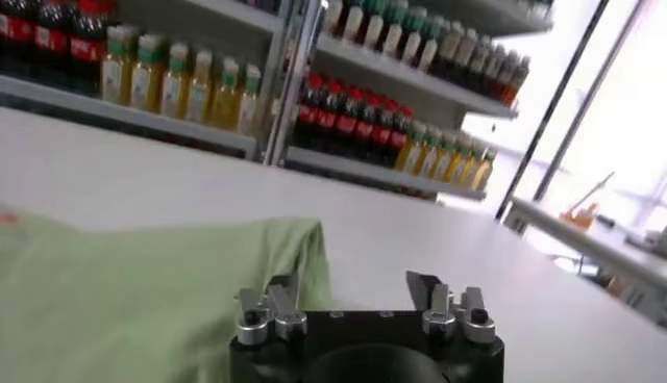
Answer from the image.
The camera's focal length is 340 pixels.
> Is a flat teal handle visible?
No
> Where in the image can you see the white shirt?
I can't find the white shirt in this picture.
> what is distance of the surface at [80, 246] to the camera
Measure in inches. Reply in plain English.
I'd say 10.8 inches.
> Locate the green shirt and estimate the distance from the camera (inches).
[136, 281], 10.2 inches
